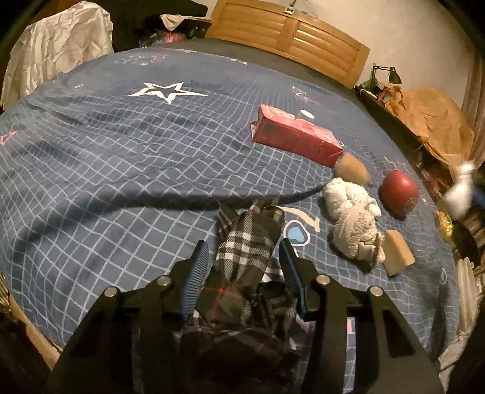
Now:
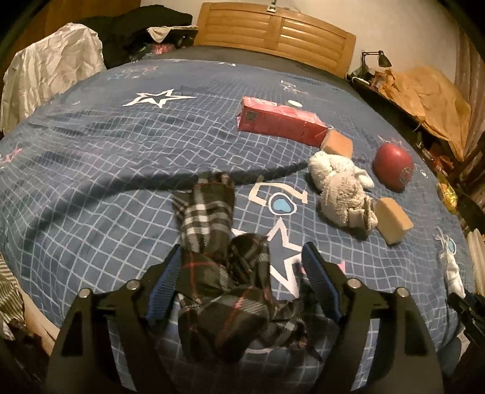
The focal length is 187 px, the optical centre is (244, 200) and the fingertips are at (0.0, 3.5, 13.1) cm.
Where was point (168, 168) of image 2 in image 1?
[180, 186]
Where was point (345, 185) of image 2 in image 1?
[362, 221]
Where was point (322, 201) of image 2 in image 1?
[336, 233]
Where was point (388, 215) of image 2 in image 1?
[394, 250]
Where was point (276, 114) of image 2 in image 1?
[295, 129]
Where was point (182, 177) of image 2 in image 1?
[196, 198]
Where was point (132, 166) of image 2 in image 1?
[138, 179]
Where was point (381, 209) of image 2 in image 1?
[387, 243]
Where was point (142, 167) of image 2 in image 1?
[149, 182]
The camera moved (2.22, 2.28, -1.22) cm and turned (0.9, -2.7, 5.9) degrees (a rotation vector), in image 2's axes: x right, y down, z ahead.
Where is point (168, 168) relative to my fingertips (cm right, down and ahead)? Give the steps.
Same point in image 1: (180, 186)
Lens distortion: too large to triangulate
Estimated depth ≈ 15.2 cm
Right of the camera ≈ -6.6 cm
Down from the camera ≈ -2.8 cm
Offset = (right, down, depth) − fingertips = (-6.6, -2.8, 15.2) − (0.0, 3.5, 13.1) = (-6.6, -6.3, 2.1) cm
Between the fingers? no
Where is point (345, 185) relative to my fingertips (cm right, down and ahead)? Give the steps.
Same point in image 1: (362, 221)
Lens distortion: too large to triangulate
Estimated depth ≈ 14.7 cm
Right of the camera ≈ 8.9 cm
Down from the camera ≈ -1.4 cm
Offset = (right, down, depth) − fingertips = (8.9, -1.4, 14.7) − (0.0, 3.5, 13.1) = (8.9, -4.9, 1.6) cm
Between the fingers? no
